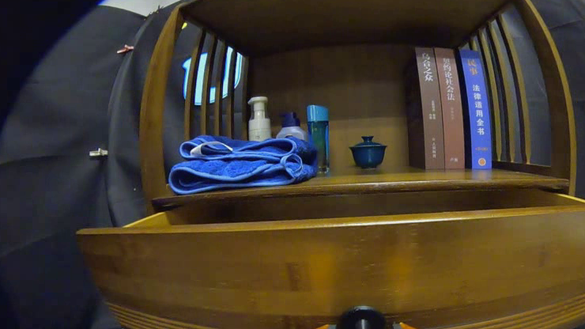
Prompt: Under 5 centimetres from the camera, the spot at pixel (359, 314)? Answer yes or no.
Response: No.

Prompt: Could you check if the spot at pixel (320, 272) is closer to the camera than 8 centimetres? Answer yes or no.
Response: No.

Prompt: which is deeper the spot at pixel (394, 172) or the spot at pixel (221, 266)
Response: The spot at pixel (394, 172).

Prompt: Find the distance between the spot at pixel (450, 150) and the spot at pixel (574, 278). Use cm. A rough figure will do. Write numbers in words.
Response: Thirty-two centimetres.

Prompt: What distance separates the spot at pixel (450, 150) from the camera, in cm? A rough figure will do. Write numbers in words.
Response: Thirty-seven centimetres.

